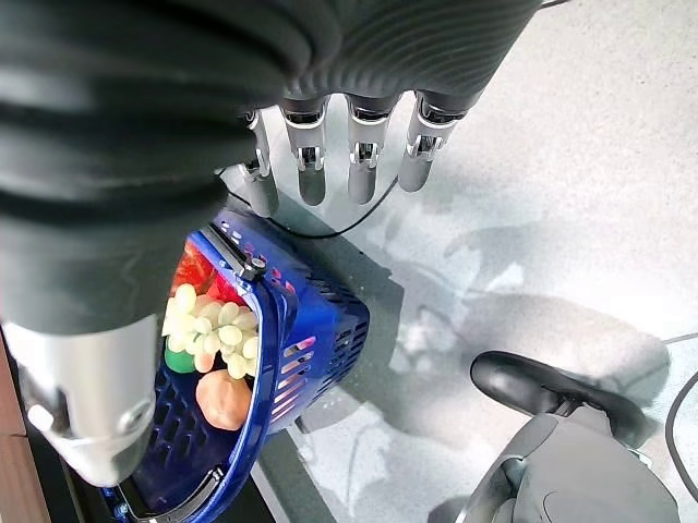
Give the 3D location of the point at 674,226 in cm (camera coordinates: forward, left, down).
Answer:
(45.3, -44.6, -7.2)

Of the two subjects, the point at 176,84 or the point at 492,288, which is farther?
the point at 492,288

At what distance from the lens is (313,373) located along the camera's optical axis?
422 millimetres

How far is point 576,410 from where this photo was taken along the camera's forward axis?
15.33 inches

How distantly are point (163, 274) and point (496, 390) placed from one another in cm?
52.7

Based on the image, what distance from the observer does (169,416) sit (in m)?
0.46

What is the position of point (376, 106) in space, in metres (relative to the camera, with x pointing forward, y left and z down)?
(0.122, -0.015, -0.062)

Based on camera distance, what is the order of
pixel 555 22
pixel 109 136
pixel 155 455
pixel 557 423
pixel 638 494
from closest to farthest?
pixel 109 136 → pixel 638 494 → pixel 557 423 → pixel 155 455 → pixel 555 22

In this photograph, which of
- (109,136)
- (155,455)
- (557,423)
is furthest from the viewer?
(155,455)

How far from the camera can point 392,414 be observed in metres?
0.62

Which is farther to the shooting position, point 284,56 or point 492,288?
point 492,288

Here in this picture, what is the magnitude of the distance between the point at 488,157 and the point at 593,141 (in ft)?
0.46

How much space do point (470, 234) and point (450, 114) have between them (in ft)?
1.54

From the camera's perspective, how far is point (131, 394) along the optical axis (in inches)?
2.87

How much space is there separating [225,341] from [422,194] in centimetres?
41.0

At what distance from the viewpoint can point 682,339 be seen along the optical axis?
44.2 cm

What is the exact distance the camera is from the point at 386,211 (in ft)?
2.07

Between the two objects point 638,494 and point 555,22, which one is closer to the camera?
point 638,494

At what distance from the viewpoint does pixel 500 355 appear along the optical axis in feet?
1.66

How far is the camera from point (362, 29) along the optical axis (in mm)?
67

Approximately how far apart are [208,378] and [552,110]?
0.64 meters

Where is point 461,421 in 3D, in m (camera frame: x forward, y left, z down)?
(0.567, -0.208, 0.229)

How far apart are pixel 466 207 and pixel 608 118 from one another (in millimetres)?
219
